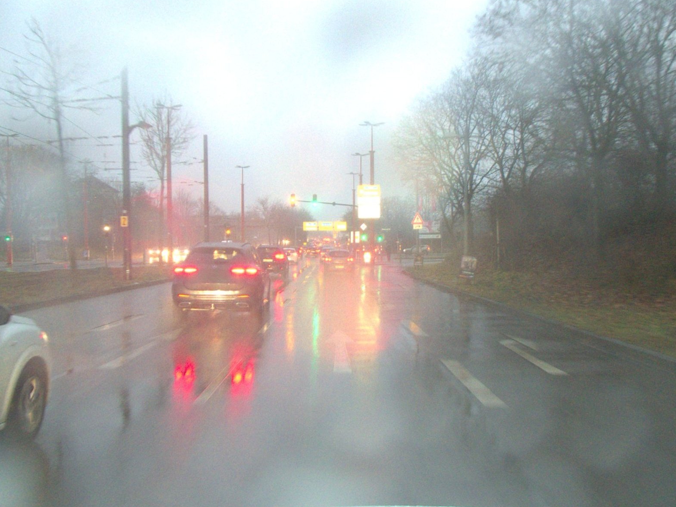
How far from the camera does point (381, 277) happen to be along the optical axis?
6532cm

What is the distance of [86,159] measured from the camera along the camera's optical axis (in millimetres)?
27882

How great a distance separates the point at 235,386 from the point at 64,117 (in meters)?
12.8

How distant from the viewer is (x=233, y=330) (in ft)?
44.6

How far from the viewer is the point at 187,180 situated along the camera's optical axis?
2909 cm

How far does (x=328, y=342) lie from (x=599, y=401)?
58.3 m

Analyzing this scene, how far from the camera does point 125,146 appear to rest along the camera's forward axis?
93.8 ft

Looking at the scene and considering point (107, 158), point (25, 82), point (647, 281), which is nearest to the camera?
point (647, 281)

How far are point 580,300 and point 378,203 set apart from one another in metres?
46.3

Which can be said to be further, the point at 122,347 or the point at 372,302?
the point at 372,302

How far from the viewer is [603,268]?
22.6 m

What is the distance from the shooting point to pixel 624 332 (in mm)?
12017

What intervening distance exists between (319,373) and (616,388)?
57550 millimetres

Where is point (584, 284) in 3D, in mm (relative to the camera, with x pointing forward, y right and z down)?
(21561, 7714, 940)

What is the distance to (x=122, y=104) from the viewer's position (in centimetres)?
2847

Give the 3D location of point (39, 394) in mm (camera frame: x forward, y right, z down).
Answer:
(4990, -2110, 950)

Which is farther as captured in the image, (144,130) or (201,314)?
(144,130)

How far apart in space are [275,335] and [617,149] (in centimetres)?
1822

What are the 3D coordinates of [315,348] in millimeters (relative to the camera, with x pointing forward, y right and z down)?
(64974, -2065, 8435)

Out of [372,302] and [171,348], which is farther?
[372,302]

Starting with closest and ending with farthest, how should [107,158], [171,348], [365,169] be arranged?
[171,348] < [107,158] < [365,169]

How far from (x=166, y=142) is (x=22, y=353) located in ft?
95.6

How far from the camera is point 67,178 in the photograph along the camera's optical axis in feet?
73.5
